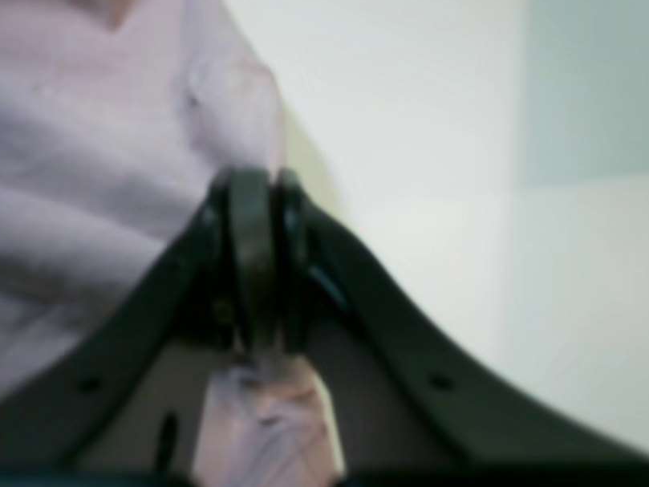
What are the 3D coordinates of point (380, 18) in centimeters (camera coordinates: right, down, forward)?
(2.3, -9.6, 19.0)

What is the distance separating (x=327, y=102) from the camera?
17.6 centimetres

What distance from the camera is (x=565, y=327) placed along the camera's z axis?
0.165 meters

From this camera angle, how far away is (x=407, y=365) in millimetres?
63

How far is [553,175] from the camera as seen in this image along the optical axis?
180 mm

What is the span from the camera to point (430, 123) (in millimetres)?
180

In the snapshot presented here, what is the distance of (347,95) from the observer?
178 mm

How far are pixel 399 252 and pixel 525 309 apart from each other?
48 mm

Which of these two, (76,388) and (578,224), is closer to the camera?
(76,388)

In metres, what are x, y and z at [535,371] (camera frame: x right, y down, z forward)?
(0.070, 0.043, 0.159)

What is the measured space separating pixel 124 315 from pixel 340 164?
0.378ft

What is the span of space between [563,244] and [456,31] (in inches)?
3.84

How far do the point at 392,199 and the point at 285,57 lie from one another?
7.3cm

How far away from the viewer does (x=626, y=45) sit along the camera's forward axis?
7.92 inches

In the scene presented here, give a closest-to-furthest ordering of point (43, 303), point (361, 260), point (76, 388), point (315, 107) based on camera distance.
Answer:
1. point (76, 388)
2. point (361, 260)
3. point (43, 303)
4. point (315, 107)

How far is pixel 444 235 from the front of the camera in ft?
0.549

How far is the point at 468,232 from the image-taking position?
169 mm

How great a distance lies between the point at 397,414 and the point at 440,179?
4.96 inches

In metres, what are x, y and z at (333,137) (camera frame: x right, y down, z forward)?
(0.003, -0.041, 0.172)

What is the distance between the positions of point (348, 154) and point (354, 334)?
0.109 meters

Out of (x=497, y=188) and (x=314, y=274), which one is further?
(x=497, y=188)

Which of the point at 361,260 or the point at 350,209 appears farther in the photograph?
the point at 350,209

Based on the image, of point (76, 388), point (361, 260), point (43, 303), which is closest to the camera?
point (76, 388)
